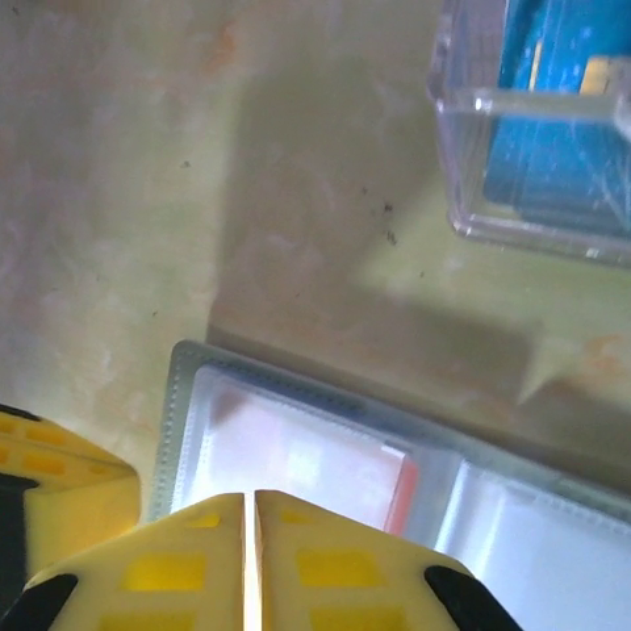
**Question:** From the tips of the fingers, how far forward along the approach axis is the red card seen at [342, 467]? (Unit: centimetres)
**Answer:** Roughly 3 centimetres ahead of the tips.

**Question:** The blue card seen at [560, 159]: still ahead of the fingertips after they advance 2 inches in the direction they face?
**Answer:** Nope

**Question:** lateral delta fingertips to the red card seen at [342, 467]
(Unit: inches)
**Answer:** 1 inch right, approximately.

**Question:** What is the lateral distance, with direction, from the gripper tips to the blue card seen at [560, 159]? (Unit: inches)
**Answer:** For the blue card seen at [560, 159]: 2 inches right.

